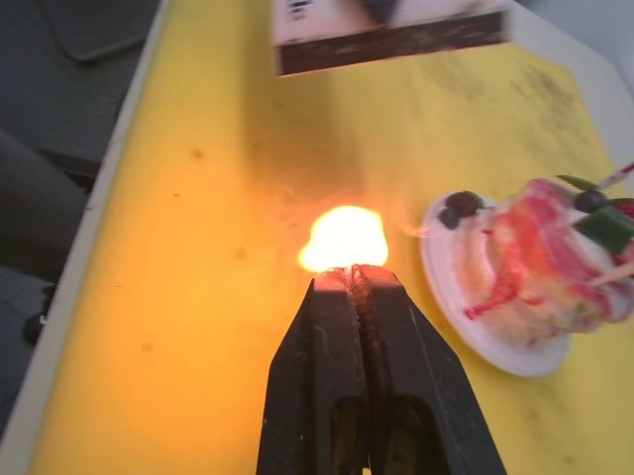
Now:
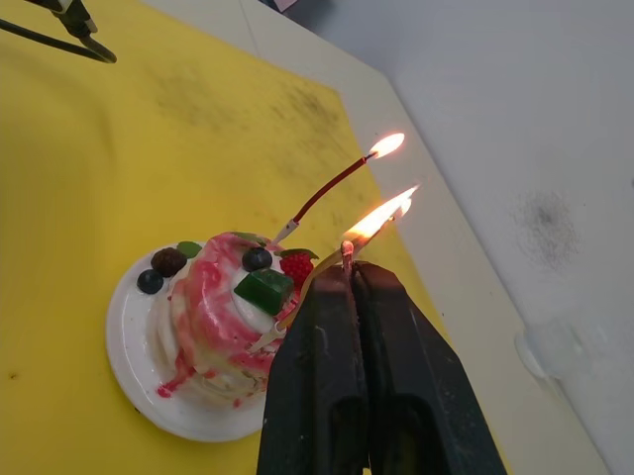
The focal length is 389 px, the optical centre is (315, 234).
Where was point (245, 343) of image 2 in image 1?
[584, 277]
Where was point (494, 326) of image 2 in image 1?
out of view
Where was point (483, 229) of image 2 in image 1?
out of view
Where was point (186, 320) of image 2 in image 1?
[517, 248]
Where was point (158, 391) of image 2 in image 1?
[466, 312]
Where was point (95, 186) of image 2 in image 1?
[393, 132]
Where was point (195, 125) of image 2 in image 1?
[454, 91]
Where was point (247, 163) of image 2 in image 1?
[498, 132]
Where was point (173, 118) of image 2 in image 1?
[438, 83]
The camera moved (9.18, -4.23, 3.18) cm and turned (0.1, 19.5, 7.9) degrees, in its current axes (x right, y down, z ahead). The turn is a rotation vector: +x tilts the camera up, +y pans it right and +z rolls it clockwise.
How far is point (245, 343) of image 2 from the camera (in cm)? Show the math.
Same point in image 1: (584, 277)
Lens distortion: small
Without the rotation = (584, 277) rotated by (-0.1, -19.5, -7.9) degrees = (423, 248)
Shift in x = 423 − 245 = 178 px
Pixels from centre = 423 − 315 = 108 px
Depth = (focal length × move right − pixels from centre × move ahead) / shift = (389 × 9.18 − 108 × 3.18) / 178 = (3571.02 − 343.44) / 178 = 3227.58 / 178 = 18.1 cm
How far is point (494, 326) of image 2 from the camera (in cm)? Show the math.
Same point in image 1: out of view, so can't triangulate
Depth by eye ≈ 53.2 cm
